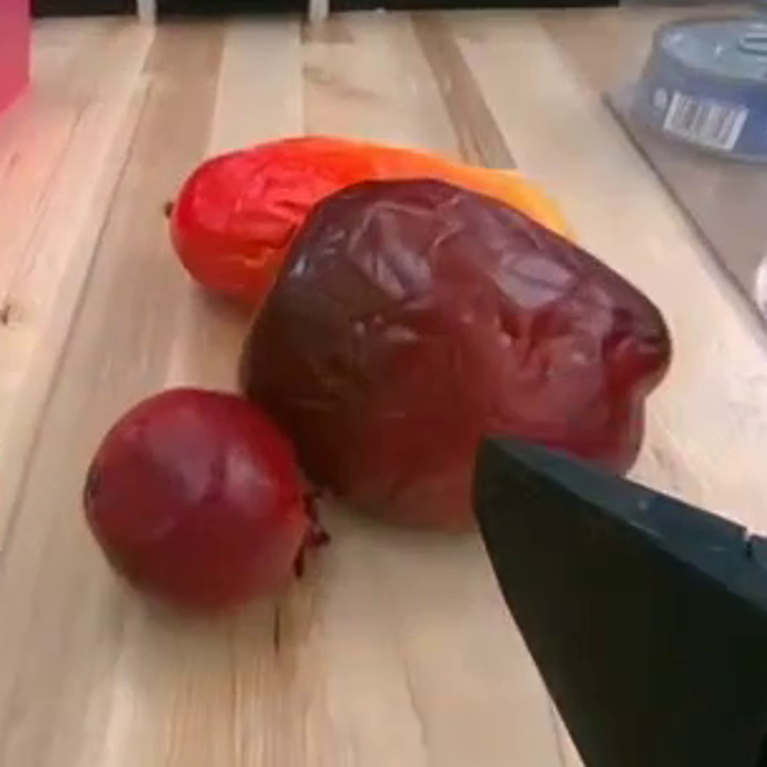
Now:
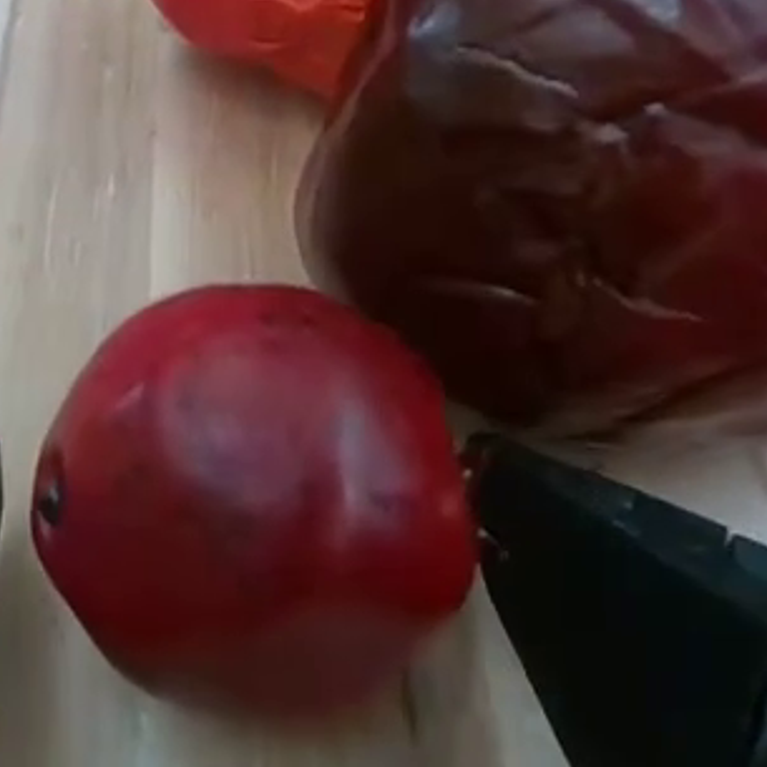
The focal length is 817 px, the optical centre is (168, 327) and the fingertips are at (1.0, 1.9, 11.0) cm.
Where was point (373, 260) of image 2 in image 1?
[263, 388]
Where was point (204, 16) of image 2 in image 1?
[205, 268]
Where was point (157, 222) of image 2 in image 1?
[169, 380]
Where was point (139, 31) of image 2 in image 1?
[169, 274]
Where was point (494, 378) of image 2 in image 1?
[324, 463]
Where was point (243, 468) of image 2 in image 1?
[181, 459]
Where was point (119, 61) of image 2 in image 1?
[156, 290]
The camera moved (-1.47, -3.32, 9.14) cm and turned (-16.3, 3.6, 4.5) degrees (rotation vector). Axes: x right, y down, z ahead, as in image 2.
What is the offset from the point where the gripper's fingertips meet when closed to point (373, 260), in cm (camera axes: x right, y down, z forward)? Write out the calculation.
Same point in image 1: (263, 388)
Lens distortion: small
Corrected for the turn = (263, 388) rotated by (16.3, -3.6, -4.5) degrees = (208, 148)
Shift in x = 208 - 373 = -165 px
Pixels from centre = 208 - 168 = 40 px
Depth = (focal length * move right - pixels from centre * move ahead) / shift = (817 * (-1.47) - 40 * 9.14) / (-165) = (-1200.99 - 365.6) / (-165) = -1566.59 / (-165) = 9.5 cm
Right of the camera = (x - centre x) * depth / focal length = (373 - 168) * 9.5 / 817 = 2.4 cm
Down from the camera = (y - centre y) * depth / focal length = (260 - 327) * 9.5 / 817 = -0.8 cm
Offset = (right, down, depth) - fingertips = (2.4, -0.8, 9.5) - (1.0, 1.9, 11.0) = (1.4, -2.7, -1.5) cm
Is that point where the fingertips would close? no
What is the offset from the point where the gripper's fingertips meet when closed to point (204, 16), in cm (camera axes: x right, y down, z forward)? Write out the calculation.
Same point in image 1: (205, 268)
Lens distortion: small
Corrected for the turn = (205, 268) rotated by (16.3, -3.6, -4.5) degrees = (139, 22)
Shift in x = 139 - 204 = -65 px
Pixels from centre = 139 - 168 = -29 px
Depth = (focal length * move right - pixels from centre * move ahead) / shift = (817 * (-1.47) - (-29) * 9.14) / (-65) = (-1200.99 - (-265.06)) / (-65) = -935.93 / (-65) = 14.4 cm
Right of the camera = (x - centre x) * depth / focal length = (204 - 168) * 14.4 / 817 = 0.6 cm
Down from the camera = (y - centre y) * depth / focal length = (16 - 327) * 14.4 / 817 = -5.5 cm
Offset = (right, down, depth) - fingertips = (0.6, -5.5, 14.4) - (1.0, 1.9, 11.0) = (-0.4, -7.4, 3.4) cm
Is that point where the fingertips would close? no
